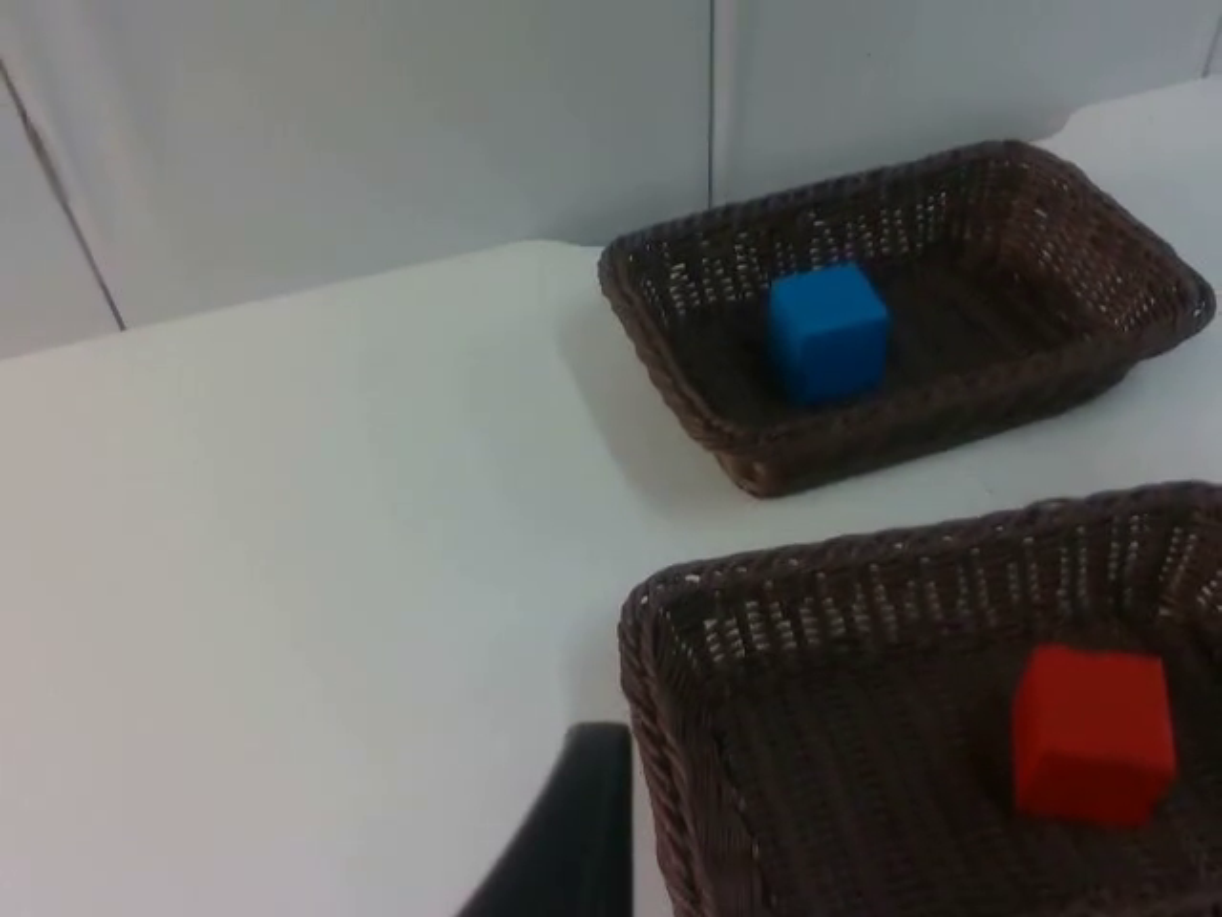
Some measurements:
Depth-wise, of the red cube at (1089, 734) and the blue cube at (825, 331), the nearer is the red cube.
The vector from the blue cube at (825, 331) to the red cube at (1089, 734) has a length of 10 inches.
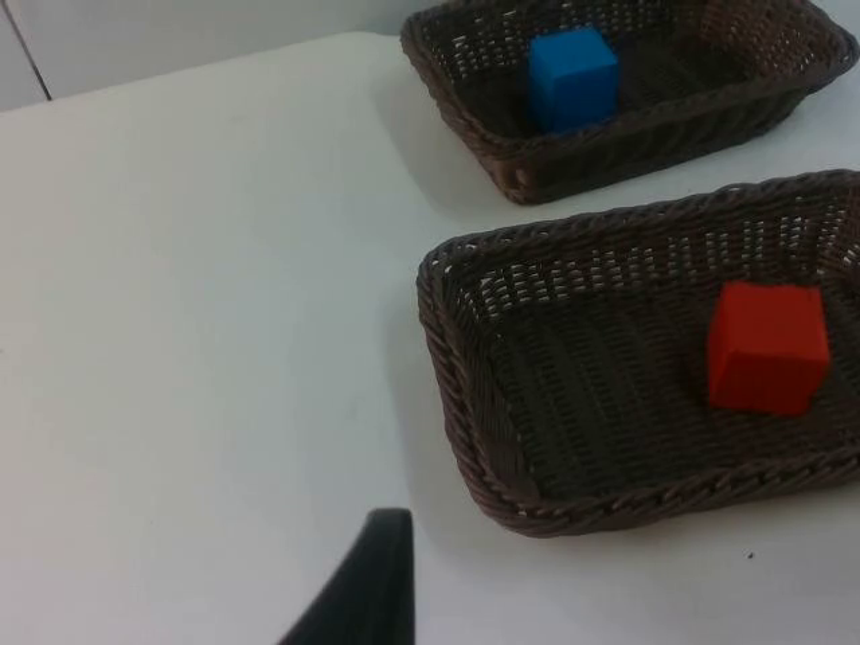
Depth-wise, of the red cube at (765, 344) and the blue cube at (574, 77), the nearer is the red cube.
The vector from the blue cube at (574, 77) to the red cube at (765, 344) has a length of 10 inches.
